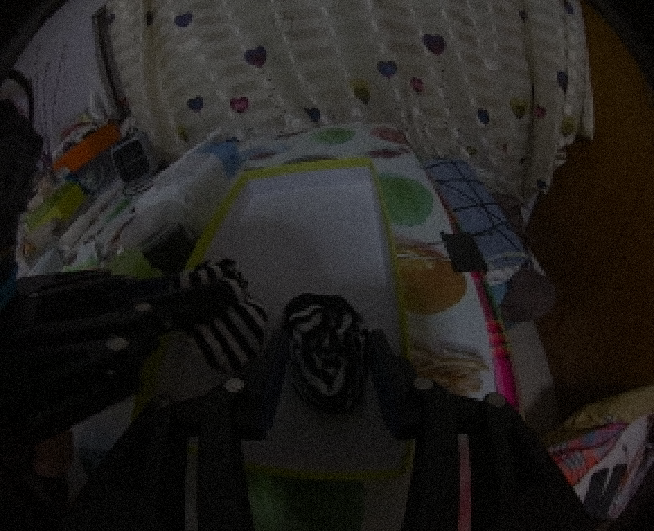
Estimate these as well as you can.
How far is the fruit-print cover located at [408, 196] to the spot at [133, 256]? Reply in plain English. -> The distance of the fruit-print cover located at [408, 196] from the spot at [133, 256] is about 10.7 inches.
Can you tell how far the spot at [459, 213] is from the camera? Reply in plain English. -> The camera depth at the spot at [459, 213] is 20.0 inches.
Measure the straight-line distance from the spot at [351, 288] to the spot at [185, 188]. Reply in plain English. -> The distance separating the spot at [351, 288] and the spot at [185, 188] is roughly 7.5 inches.
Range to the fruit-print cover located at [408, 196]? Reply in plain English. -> The fruit-print cover located at [408, 196] sits 10.1 inches from the camera.
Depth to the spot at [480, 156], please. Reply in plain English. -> The distance between the lens and the spot at [480, 156] is 23.2 inches.
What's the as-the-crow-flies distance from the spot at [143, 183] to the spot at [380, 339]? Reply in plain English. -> From the spot at [143, 183] to the spot at [380, 339] it is 25.6 inches.
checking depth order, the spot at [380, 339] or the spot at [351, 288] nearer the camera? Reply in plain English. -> Comparing the spot at [380, 339] and the spot at [351, 288], the smaller distance from the camera belongs to the spot at [380, 339].
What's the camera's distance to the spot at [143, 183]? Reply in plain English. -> Looking through the camera, the spot at [143, 183] is about 18.6 inches away.
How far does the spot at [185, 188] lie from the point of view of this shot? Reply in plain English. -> The spot at [185, 188] lies at roughly 8.5 inches from the camera.
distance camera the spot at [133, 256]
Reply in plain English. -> From the viewpoint of this photo, the spot at [133, 256] is 6.1 inches away.
